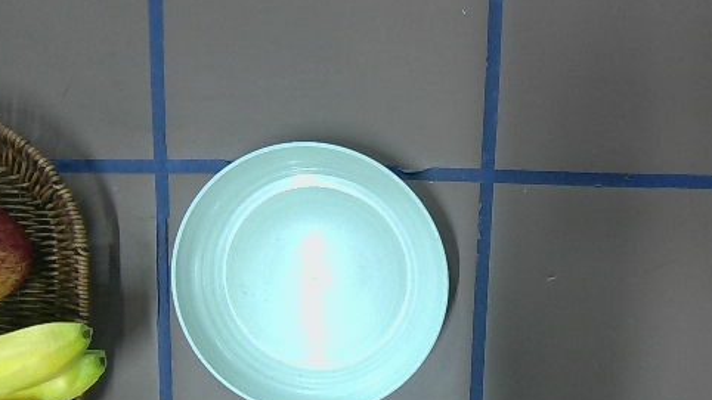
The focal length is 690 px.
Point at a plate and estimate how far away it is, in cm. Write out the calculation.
Pixel: (310, 281)
Edges: (210, 180), (408, 379)
Span in pixels = sqrt((408 - 210)**2 + (379 - 180)**2) = 281 px
Real span ~ 20.0 cm
Depth = focal length * real span / span in pixels = 690 * 20.0 / 281 = 49.1 cm
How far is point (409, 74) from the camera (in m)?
0.490
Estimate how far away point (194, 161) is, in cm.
50.4
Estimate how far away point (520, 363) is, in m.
0.521
